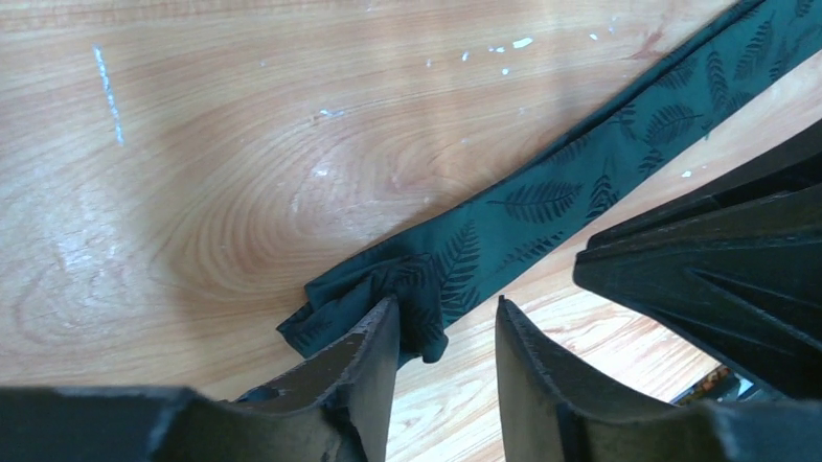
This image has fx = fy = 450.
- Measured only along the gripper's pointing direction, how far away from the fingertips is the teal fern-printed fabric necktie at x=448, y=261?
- 1.9 cm
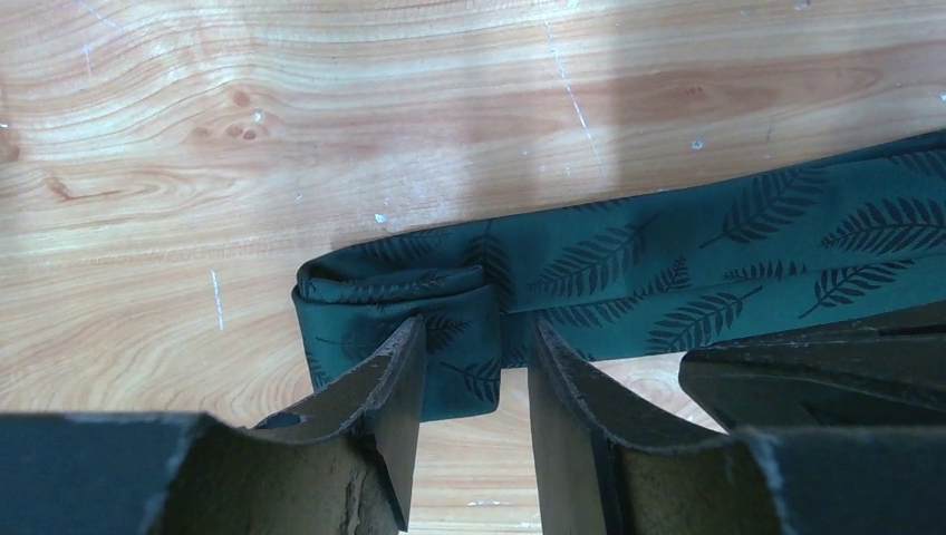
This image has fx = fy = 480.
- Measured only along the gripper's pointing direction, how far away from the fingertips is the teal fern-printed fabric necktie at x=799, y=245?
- 1.5 cm
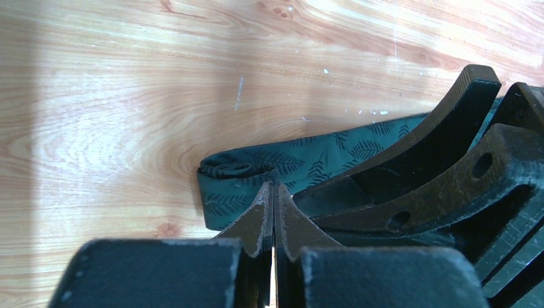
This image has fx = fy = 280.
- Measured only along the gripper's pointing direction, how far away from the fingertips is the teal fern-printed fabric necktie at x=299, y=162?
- 4.5 cm
